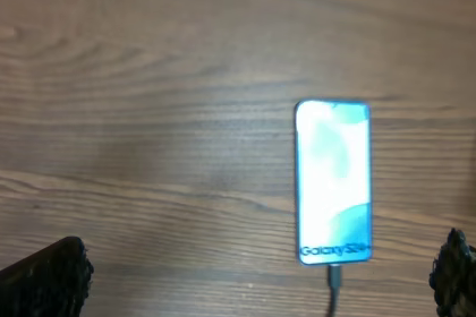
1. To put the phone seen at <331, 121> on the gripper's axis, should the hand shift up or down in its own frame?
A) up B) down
B
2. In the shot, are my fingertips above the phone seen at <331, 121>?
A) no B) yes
A
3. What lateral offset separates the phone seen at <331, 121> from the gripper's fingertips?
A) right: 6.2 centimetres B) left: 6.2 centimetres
A
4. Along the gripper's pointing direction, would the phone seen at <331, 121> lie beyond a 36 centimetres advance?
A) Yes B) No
B
